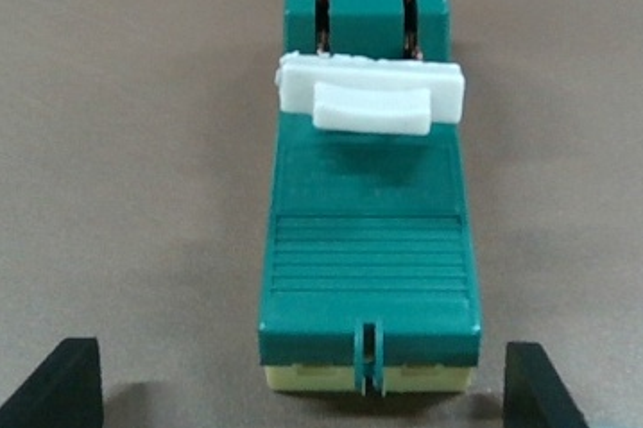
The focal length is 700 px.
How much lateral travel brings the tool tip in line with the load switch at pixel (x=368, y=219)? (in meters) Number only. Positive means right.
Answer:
0.015
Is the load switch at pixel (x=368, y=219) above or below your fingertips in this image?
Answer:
above
